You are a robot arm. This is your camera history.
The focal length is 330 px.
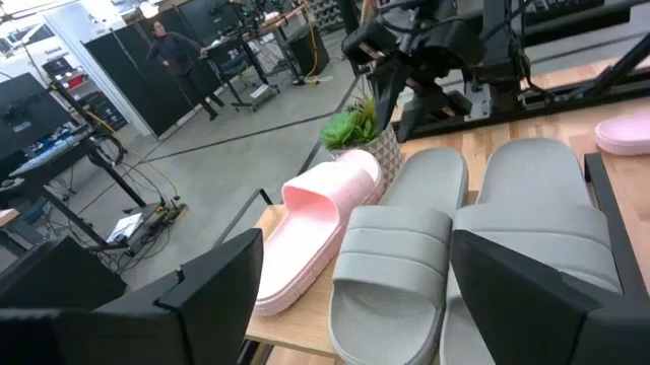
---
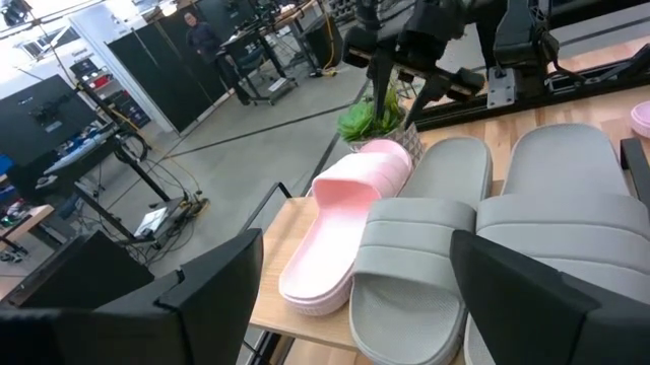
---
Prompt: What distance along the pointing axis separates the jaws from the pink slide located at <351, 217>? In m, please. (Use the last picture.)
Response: 0.286 meters

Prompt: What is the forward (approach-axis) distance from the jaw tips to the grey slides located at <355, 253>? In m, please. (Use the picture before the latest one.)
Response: 0.156 meters

